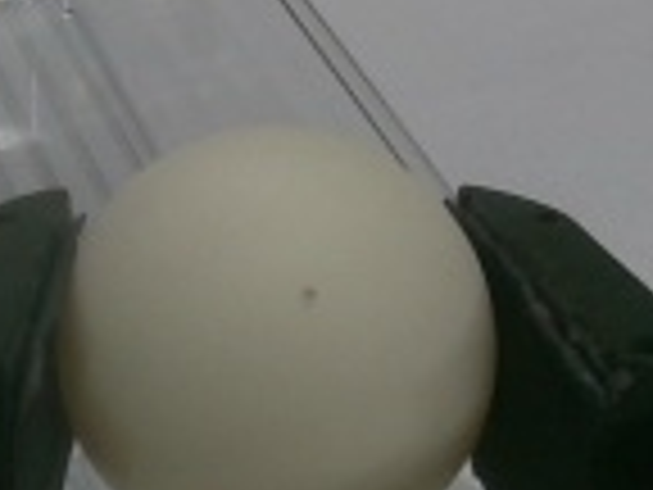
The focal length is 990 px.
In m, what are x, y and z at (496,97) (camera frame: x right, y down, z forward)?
(0.043, -0.039, 0.266)

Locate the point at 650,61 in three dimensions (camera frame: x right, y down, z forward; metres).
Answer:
(0.088, -0.051, 0.288)

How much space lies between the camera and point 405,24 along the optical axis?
274 millimetres

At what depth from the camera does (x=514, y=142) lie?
25.8 cm

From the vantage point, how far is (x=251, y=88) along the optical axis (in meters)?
0.248

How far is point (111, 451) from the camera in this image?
0.085m

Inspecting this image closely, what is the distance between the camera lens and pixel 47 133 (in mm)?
225

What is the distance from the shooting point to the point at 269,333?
0.225ft

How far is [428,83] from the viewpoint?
26.3 centimetres

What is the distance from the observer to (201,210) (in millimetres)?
71

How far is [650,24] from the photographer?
0.296 m

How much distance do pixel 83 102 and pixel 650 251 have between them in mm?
140

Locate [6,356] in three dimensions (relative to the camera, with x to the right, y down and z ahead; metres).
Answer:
(-0.024, 0.009, 0.073)
